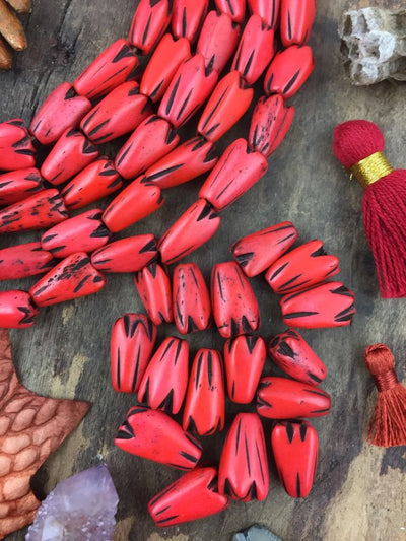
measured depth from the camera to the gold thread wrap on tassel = 9.3 inches.
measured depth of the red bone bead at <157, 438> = 9.2 inches.
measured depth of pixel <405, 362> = 9.7 inches.
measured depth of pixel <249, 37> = 9.3 inches.
